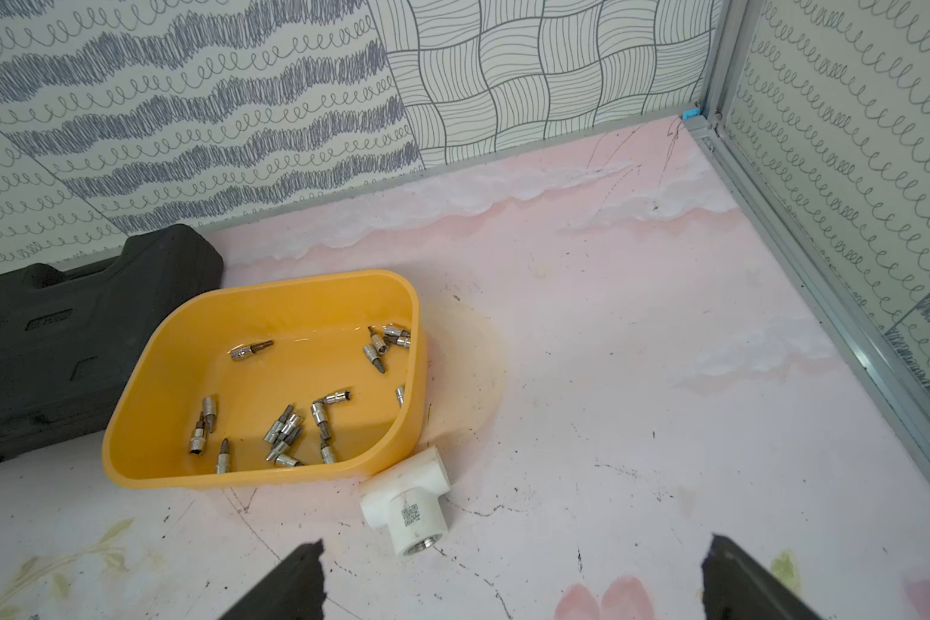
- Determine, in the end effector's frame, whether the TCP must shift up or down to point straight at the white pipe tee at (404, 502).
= down
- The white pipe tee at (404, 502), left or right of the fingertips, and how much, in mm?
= 74 left
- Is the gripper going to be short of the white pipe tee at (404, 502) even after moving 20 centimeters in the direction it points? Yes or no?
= no
